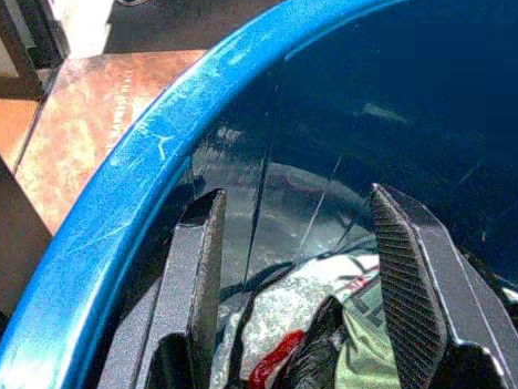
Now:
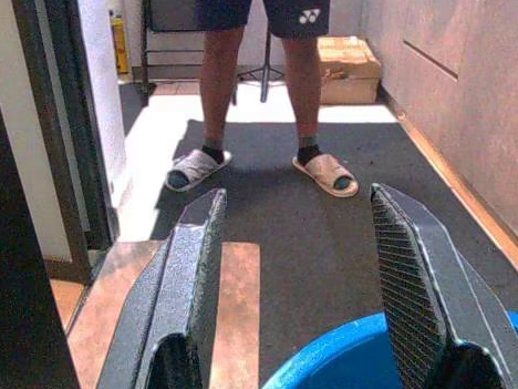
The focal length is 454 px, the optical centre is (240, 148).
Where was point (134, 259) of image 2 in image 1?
[88, 74]
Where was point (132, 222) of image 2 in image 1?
[81, 38]
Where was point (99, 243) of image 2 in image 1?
[47, 60]
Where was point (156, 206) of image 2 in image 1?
[107, 21]
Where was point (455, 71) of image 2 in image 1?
out of view
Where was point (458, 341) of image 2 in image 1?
on the gripper
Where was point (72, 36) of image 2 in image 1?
out of view
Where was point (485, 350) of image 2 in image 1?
on the gripper
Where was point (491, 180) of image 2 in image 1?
out of view
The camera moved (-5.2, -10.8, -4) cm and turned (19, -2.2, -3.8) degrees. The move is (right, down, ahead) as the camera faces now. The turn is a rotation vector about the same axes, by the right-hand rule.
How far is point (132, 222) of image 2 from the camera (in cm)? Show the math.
Match in image 1: (81, 38)
Lens distortion: small
With the camera's turn undone = (81, 38) rotated by (-19, 2.2, 3.8) degrees = (107, 182)
Shift in y = 182 − 222 = -40 px
Pixels from centre = 182 − 148 = 34 px
Depth = (focal length × move down − pixels from centre × move ahead) ÷ shift = (454 × (-10.8) − 34 × (-4)) ÷ (-40) = (-4903.2 − (-136)) ÷ (-40) = -4767.2 ÷ (-40) = 119.2 cm
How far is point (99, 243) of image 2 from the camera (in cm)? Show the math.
Match in image 1: (47, 60)
Lens distortion: small
With the camera's turn undone = (47, 60) rotated by (-19, 2.2, 3.8) degrees = (71, 200)
Shift in y = 200 − 243 = -43 px
Pixels from centre = 200 − 148 = 52 px
Depth = (focal length × move down − pixels from centre × move ahead) ÷ shift = (454 × (-10.8) − 52 × (-4)) ÷ (-43) = (-4903.2 − (-208)) ÷ (-43) = -4695.2 ÷ (-43) = 109.2 cm
